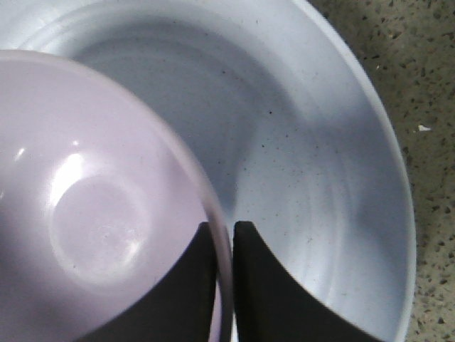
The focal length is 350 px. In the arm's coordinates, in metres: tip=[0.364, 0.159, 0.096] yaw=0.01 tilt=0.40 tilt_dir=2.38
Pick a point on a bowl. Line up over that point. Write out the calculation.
Bowl: pixel (106, 197)
Where the gripper would land: (229, 247)
Gap right in the image ≈ -0.059 m
Gap up in the image ≈ 0.011 m
Image right, in the arm's axes = (cos(yaw), sin(yaw)) = (cos(0.01), sin(0.01)) = (1.000, 0.010)
Image up, in the arm's axes = (-sin(yaw), cos(yaw)) = (-0.010, 1.000)
Move = gap right × image right + gap up × image up = -0.059 × (1.000, 0.010) + 0.011 × (-0.010, 1.000) = (-0.059, 0.010) m
Target = tip + move = (0.364, 0.159) + (-0.059, 0.010) = (0.305, 0.169) m
Length of the move = √((-0.059)² + 0.010²) = 0.060 m
Lined up before the move (within 0.02 m)? 0.060 ≥ 0.02, so no
